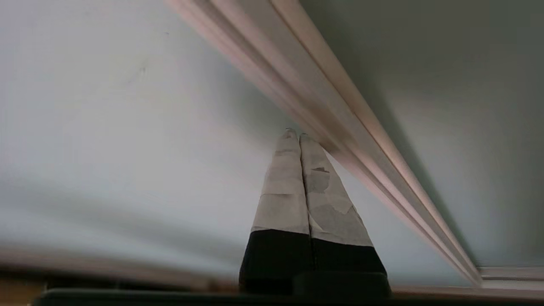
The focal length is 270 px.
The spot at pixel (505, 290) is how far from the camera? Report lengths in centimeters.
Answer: Roughly 56 centimeters.
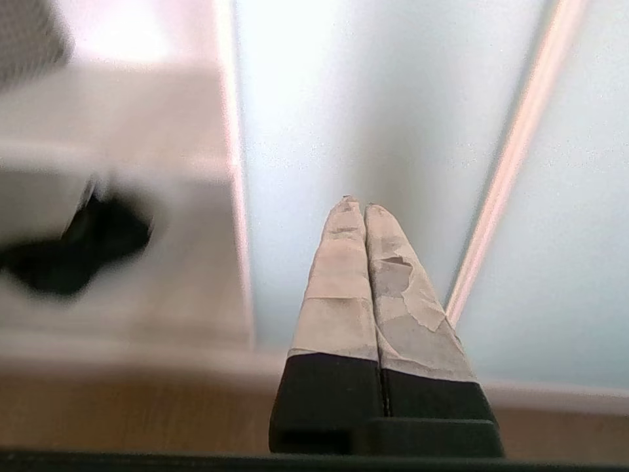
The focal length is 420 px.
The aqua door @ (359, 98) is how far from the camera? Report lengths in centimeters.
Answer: Roughly 60 centimeters.
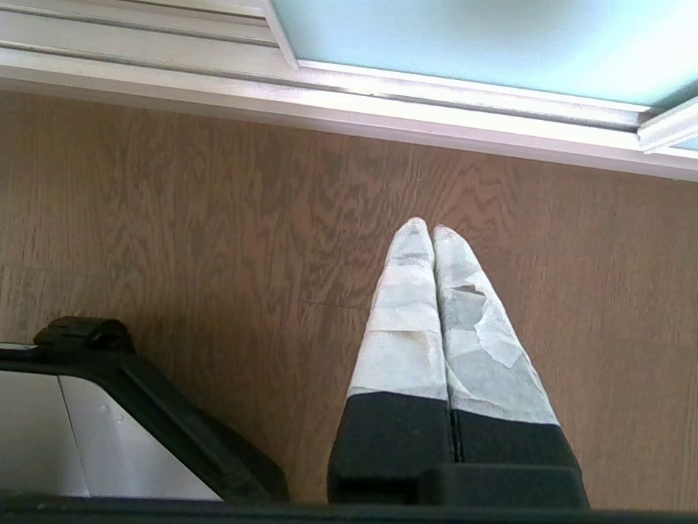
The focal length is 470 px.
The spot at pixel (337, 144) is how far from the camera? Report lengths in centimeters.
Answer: Roughly 60 centimeters.
